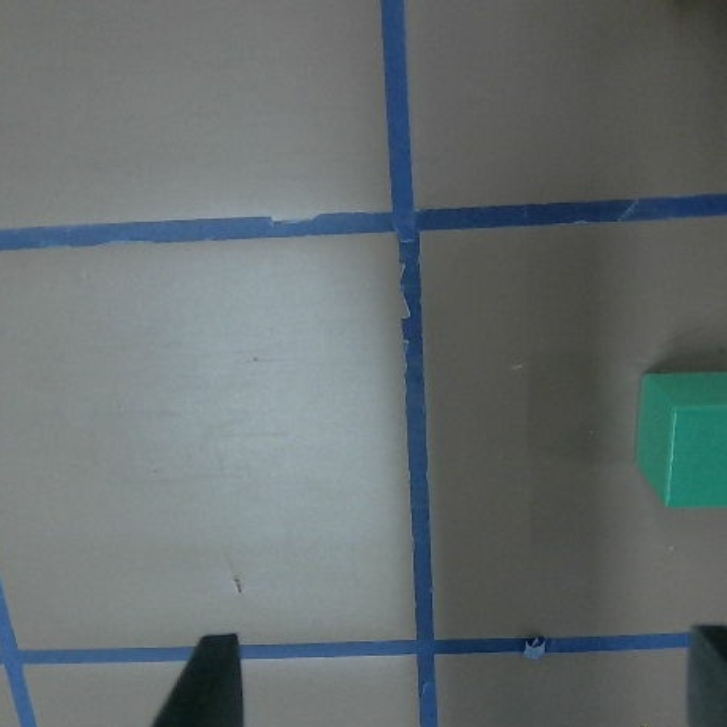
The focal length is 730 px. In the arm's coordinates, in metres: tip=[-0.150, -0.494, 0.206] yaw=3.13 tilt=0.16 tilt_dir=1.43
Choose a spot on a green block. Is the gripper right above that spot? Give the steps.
Green block: at (711, 426)
Spot straight below the gripper: (437, 380)
Gap right in the image ≈ 0.119 m
Gap up in the image ≈ -0.009 m
Image right, in the arm's axes = (cos(yaw), sin(yaw)) = (cos(3.13), sin(3.13)) = (-1.000, 0.012)
Image up, in the arm's axes = (-sin(yaw), cos(yaw)) = (-0.012, -1.000)
Move = gap right · image right + gap up · image up = 0.119 · (-1.000, 0.012) + (-0.009) · (-0.012, -1.000) = (-0.119, 0.010) m
New position = tip + move = (-0.150, -0.494) + (-0.119, 0.010) = (-0.269, -0.484) m
Length of the move = √((-0.119)² + 0.010²) = 0.119 m
Lined up (within 0.02 m)? 0.119 ≥ 0.02, so no
